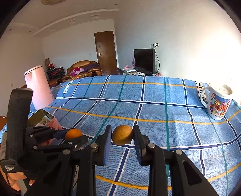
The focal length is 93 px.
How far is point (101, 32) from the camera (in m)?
3.253
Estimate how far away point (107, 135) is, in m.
0.095
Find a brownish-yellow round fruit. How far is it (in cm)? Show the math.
Position in the image: (122, 134)
Opposite edges: (113, 130), (131, 140)
Apparent span = √((131 - 113)² + (140 - 130)²) = 21 px
Real span ≈ 2.5 cm
Distance = focal length · real span / apparent span = 93 · 2.5 / 21 = 11.1 cm
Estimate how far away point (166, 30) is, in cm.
94.1
